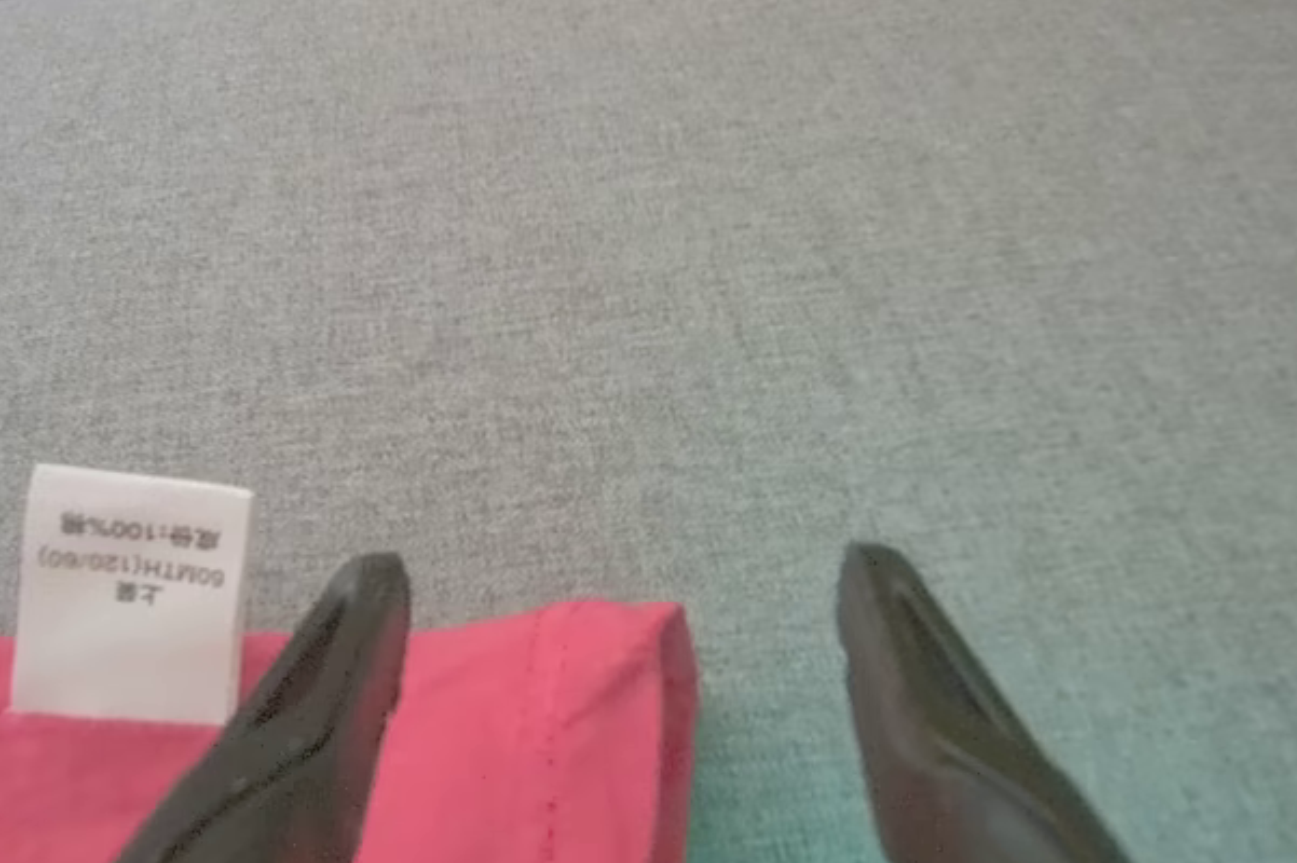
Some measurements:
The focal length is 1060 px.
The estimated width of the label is 2.6 cm.
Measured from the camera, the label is 12.6 cm away.
